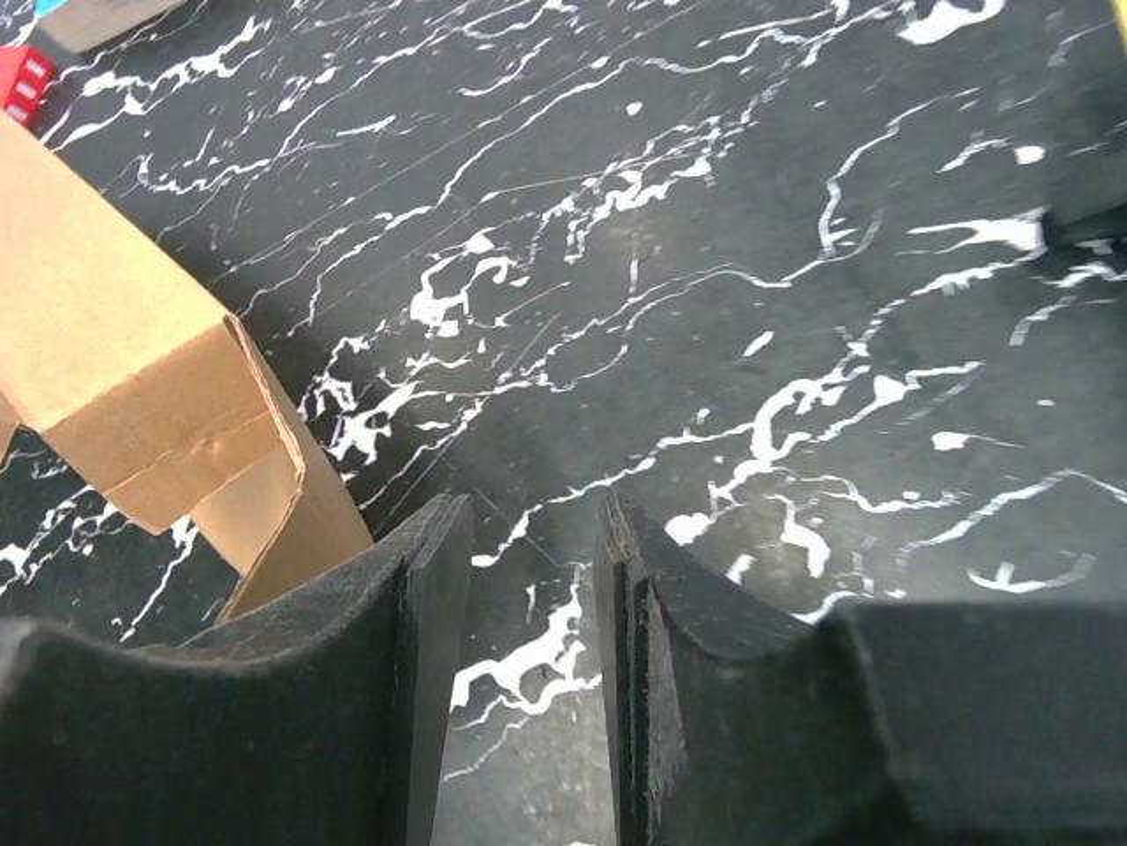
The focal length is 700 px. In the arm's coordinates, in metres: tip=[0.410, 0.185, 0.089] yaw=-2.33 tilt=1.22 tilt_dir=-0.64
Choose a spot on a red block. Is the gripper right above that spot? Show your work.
Red block: at (29, 87)
Where the gripper would land: (600, 552)
Offset right in the image: about -0.301 m
Offset up in the image: about 0.258 m
Image right, in the arm's axes = (cos(yaw), sin(yaw)) = (cos(-2.33), sin(-2.33)) = (-0.688, -0.725)
Image up, in the arm's axes = (-sin(yaw), cos(yaw)) = (0.725, -0.688)
Move = offset right * image right + offset up * image up = -0.301 * (-0.688, -0.725) + 0.258 * (0.725, -0.688) = (0.394, 0.041) m
New position = tip + move = (0.410, 0.185) + (0.394, 0.041) = (0.804, 0.226) m
Length of the move = sqrt(0.394^2 + 0.041^2) = 0.396 m
Lined up (within 0.02 m)? 0.396 >= 0.02, so no
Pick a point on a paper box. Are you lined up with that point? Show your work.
Paper box: at (127, 365)
Where the gripper would land: (600, 552)
Offset right in the image: about -0.087 m
Offset up in the image: about 0.033 m
Image right, in the arm's axes = (cos(yaw), sin(yaw)) = (cos(-2.33), sin(-2.33)) = (-0.688, -0.725)
Image up, in the arm's axes = (-sin(yaw), cos(yaw)) = (0.725, -0.688)
Move = offset right * image right + offset up * image up = -0.087 * (-0.688, -0.725) + 0.033 * (0.725, -0.688) = (0.084, 0.040) m
New position = tip + move = (0.410, 0.185) + (0.084, 0.040) = (0.494, 0.225) m
Length of the move = sqrt(0.084^2 + 0.040^2) = 0.093 m
Lined up (within 0.02 m)? 0.093 >= 0.02, so no
